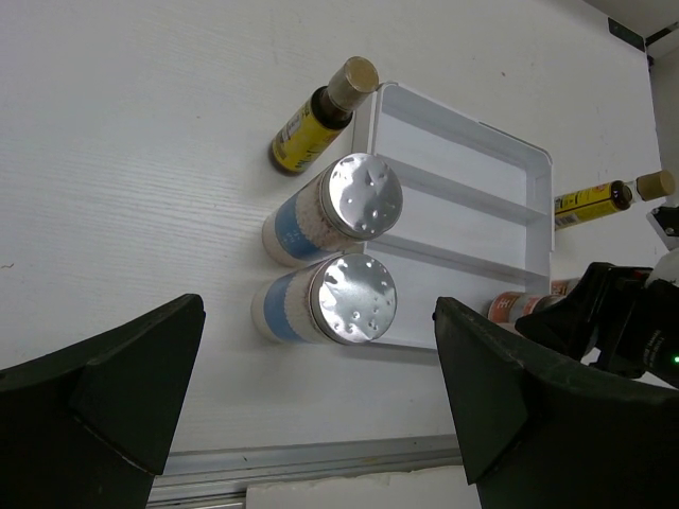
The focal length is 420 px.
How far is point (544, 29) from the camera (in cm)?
65.3
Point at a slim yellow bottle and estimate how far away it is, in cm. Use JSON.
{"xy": [326, 113], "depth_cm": 31.7}
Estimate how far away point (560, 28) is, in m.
0.674
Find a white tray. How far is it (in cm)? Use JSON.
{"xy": [470, 239], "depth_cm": 50.1}
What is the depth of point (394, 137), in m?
0.472
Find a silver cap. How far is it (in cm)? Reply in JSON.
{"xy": [352, 286], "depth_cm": 25.9}
